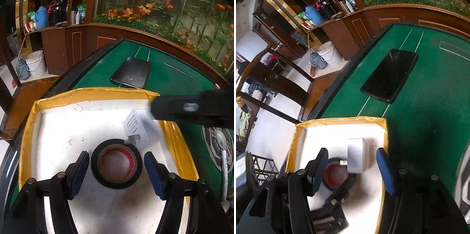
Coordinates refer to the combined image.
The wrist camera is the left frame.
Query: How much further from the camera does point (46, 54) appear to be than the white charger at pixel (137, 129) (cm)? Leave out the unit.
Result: 94
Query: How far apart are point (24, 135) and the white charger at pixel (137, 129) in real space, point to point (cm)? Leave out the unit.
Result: 13
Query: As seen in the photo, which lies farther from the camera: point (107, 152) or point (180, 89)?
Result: point (180, 89)
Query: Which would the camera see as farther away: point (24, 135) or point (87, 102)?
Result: point (87, 102)
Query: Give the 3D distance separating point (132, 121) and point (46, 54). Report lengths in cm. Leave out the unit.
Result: 158
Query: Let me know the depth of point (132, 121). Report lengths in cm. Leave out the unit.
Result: 14
